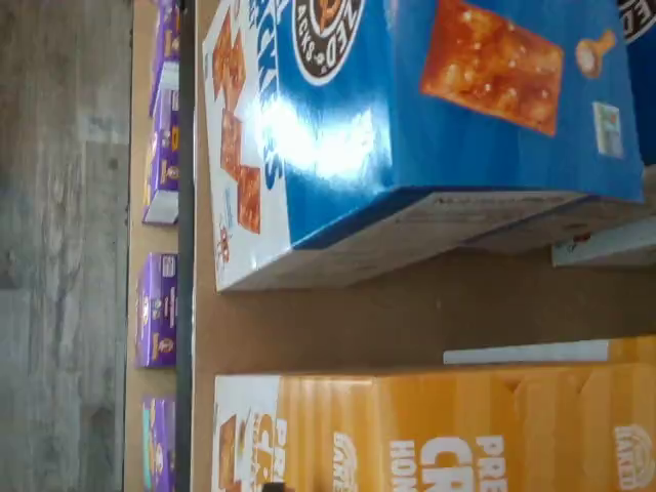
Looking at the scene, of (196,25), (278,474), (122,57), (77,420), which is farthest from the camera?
(122,57)

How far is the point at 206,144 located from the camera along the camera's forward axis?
1.112 feet

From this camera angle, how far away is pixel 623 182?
15.2cm

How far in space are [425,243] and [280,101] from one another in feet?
0.231

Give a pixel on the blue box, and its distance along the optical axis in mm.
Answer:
[440, 93], 138 mm

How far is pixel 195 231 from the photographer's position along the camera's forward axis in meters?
0.334

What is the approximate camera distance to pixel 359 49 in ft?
0.514

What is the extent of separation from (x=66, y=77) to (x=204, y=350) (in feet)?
2.858

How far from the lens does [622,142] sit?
0.506 feet

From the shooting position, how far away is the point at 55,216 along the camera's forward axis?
980 mm

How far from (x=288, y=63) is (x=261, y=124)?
0.033 m

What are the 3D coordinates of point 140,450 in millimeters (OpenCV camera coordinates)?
(-284, 280, 901)

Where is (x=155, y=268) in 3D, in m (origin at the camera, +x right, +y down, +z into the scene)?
(-0.222, 0.013, 0.758)

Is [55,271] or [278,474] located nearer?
[278,474]

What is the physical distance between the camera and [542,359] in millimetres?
282

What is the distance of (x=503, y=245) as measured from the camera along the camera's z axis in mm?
363

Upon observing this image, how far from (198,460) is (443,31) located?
0.805 feet

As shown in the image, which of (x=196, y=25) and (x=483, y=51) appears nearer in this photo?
(x=483, y=51)
